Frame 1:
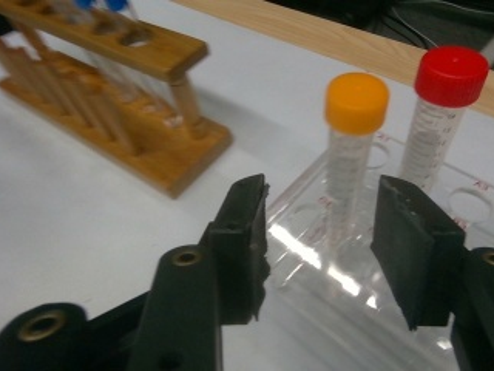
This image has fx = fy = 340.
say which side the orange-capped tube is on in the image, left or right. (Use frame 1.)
Right.
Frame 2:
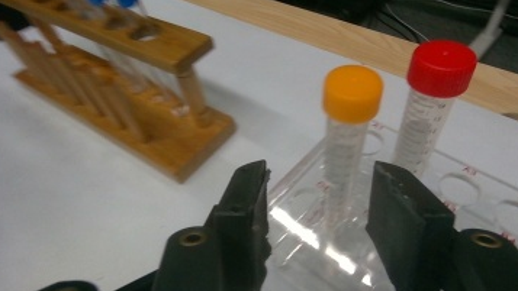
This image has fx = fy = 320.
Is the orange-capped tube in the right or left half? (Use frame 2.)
Right.
